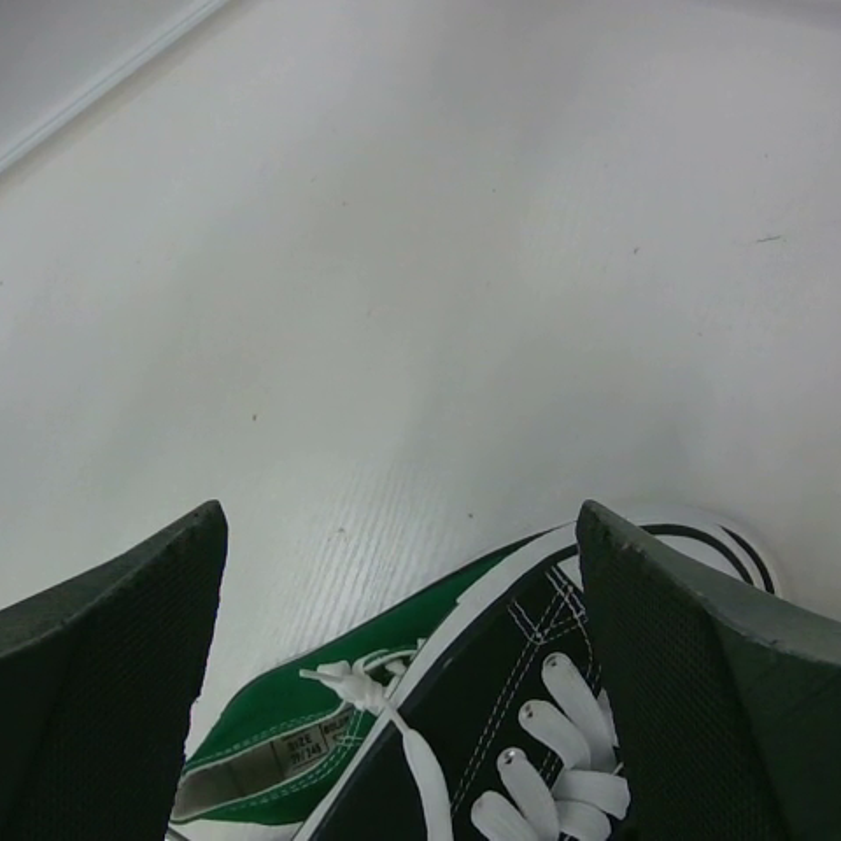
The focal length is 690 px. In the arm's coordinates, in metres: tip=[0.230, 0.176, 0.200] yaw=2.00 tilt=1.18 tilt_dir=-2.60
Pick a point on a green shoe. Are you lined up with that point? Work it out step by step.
Green shoe: at (288, 736)
Where the gripper would land if it went straight down: (483, 566)
Error right in the image ≈ -0.089 m
Error up in the image ≈ -0.064 m
Image right, in the arm's axes = (cos(yaw), sin(yaw)) = (cos(2.00), sin(2.00)) = (-0.416, 0.909)
Image up, in the arm's axes = (-sin(yaw), cos(yaw)) = (-0.909, -0.416)
Move = error right * image right + error up * image up = -0.089 * (-0.416, 0.909) + (-0.064) * (-0.909, -0.416) = (0.095, -0.054) m
Goal = tip + move = (0.230, 0.176) + (0.095, -0.054) = (0.325, 0.122) m
Length of the move = sqrt(0.095^2 + (-0.054)^2) = 0.109 m
Lined up (within 0.02 m)? 0.109 >= 0.02, so no
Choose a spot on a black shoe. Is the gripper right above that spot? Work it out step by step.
Black shoe: at (496, 701)
Where the gripper would land if it went straight down: (483, 566)
Error right in the image ≈ 0.005 m
Error up in the image ≈ -0.045 m
Image right, in the arm's axes = (cos(yaw), sin(yaw)) = (cos(2.00), sin(2.00)) = (-0.416, 0.909)
Image up, in the arm's axes = (-sin(yaw), cos(yaw)) = (-0.909, -0.416)
Move = error right * image right + error up * image up = 0.005 * (-0.416, 0.909) + (-0.045) * (-0.909, -0.416) = (0.039, 0.023) m
Goal = tip + move = (0.230, 0.176) + (0.039, 0.023) = (0.269, 0.199) m
Length of the move = sqrt(0.039^2 + 0.023^2) = 0.045 m
Lined up (within 0.02 m)? 0.045 >= 0.02, so no
